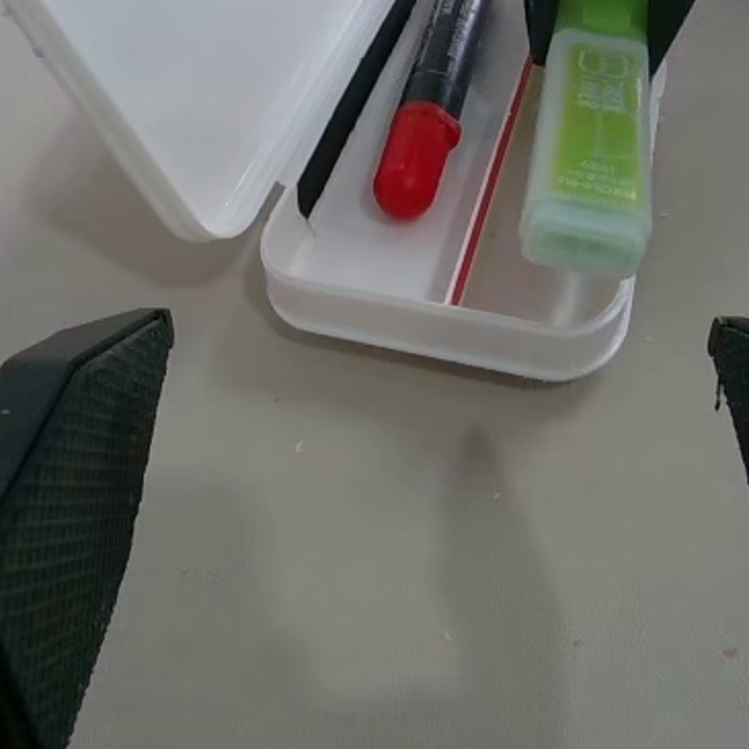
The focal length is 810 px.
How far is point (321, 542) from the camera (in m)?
0.145
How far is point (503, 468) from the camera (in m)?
0.152
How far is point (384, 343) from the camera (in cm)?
16.7
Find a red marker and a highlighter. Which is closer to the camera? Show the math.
Red marker: pixel (431, 105), depth ≈ 20.1 cm
Highlighter: pixel (585, 134), depth ≈ 17.6 cm
Comparison: 17.6 < 20.1
Answer: highlighter
